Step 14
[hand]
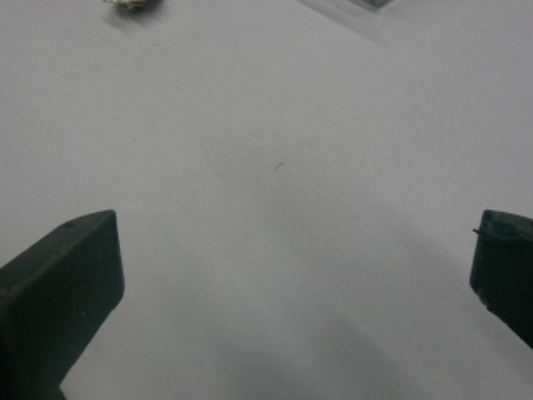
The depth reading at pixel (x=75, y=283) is 7.1 centimeters.
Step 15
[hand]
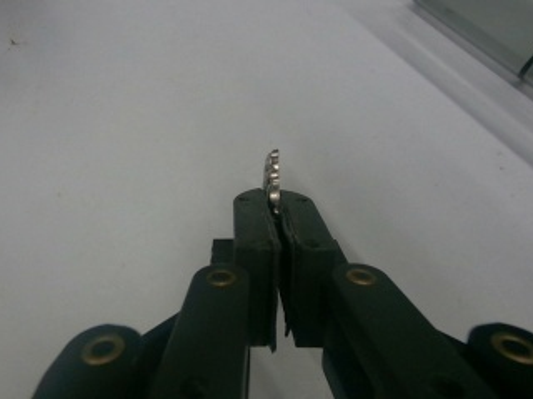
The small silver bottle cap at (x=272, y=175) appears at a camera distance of 10.7 centimeters.
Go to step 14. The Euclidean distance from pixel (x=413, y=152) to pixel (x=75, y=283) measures 15.3 centimeters.
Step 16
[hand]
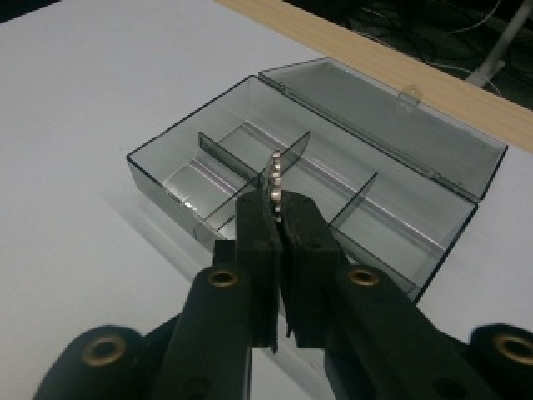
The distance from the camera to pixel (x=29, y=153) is 27.6 centimeters.
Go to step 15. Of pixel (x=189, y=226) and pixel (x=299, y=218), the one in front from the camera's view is pixel (x=299, y=218).
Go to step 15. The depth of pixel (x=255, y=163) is 14.6 centimeters.
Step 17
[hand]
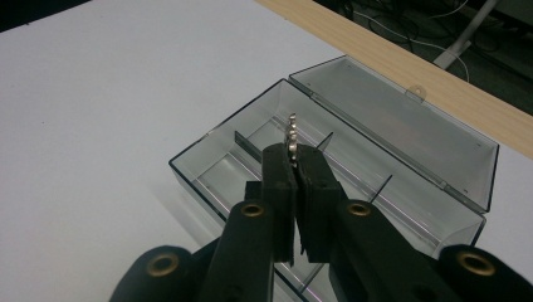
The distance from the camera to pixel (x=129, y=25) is 34.0 centimeters.
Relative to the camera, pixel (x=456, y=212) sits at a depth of 20.3 centimeters.
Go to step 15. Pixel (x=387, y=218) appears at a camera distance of 13.4 centimeters.
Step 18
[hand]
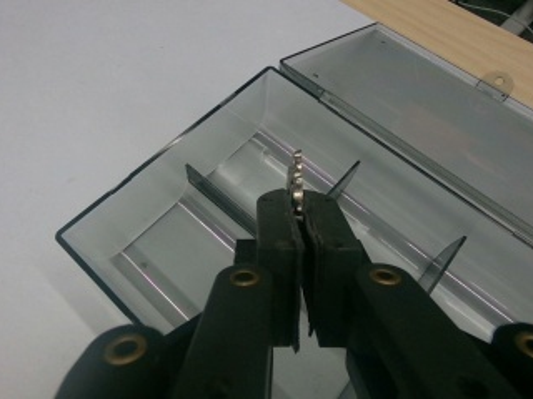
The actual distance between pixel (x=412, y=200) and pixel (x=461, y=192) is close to 4.2 centimeters.
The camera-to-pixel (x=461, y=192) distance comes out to 15.7 centimeters.
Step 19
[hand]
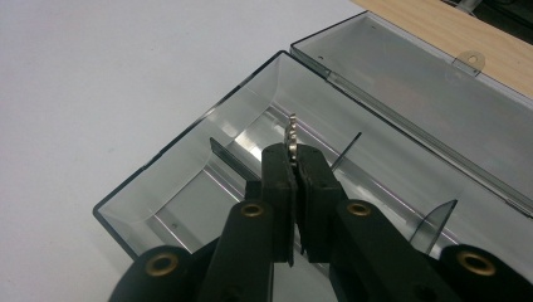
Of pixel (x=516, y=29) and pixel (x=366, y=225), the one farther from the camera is pixel (x=516, y=29).
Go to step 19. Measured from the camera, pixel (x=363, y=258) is 5.5 centimeters away.
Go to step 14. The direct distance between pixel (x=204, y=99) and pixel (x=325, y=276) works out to 11.4 centimeters.
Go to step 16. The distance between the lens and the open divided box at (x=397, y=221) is 26.5 centimeters.
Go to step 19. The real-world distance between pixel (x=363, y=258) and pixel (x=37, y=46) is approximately 26.1 centimeters.
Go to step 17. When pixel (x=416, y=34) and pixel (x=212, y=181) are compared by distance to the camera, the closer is pixel (x=212, y=181).
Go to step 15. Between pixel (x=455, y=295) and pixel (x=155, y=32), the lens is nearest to pixel (x=455, y=295).
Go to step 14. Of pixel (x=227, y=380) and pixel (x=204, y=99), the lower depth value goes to pixel (x=227, y=380).
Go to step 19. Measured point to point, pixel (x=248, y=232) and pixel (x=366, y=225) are 2.8 centimeters apart.
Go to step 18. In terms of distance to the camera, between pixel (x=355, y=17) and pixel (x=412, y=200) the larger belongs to pixel (x=355, y=17).
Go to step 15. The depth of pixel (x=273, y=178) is 10.6 centimeters.
